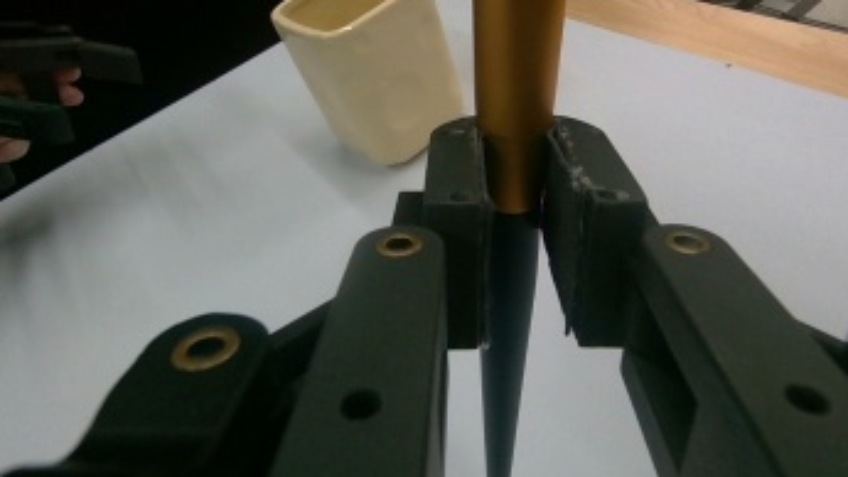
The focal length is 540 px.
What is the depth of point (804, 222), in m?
0.271
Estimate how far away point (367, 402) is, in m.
0.050
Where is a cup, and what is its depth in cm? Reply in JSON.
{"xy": [360, 23], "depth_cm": 30.0}
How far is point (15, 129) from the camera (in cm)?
30.4
